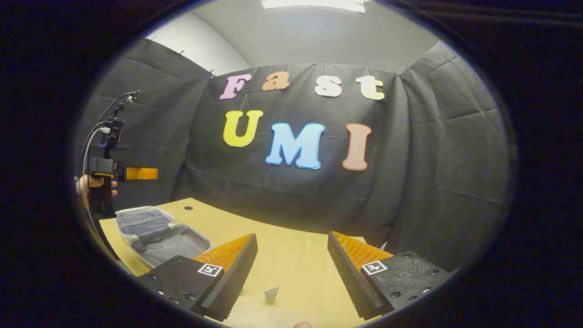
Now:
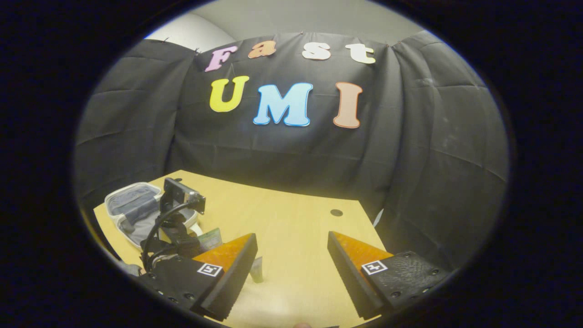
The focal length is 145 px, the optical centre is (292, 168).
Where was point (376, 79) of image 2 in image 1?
[384, 116]
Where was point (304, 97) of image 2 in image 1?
[315, 139]
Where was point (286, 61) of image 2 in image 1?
[299, 97]
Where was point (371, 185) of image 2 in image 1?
[376, 223]
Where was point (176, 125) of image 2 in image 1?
[188, 151]
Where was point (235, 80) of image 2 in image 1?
[249, 114]
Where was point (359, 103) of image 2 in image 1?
[368, 144]
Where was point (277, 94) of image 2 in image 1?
[289, 134]
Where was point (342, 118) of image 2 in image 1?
[351, 161]
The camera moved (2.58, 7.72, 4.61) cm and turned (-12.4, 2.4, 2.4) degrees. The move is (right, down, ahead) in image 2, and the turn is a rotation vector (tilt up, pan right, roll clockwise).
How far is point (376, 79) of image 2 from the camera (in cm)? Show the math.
Match in image 1: (384, 116)
Lens distortion: too large to triangulate
Estimated depth ≈ 60.9 cm
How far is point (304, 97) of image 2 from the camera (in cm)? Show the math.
Match in image 1: (315, 139)
Lens distortion: too large to triangulate
Estimated depth ≈ 72.3 cm
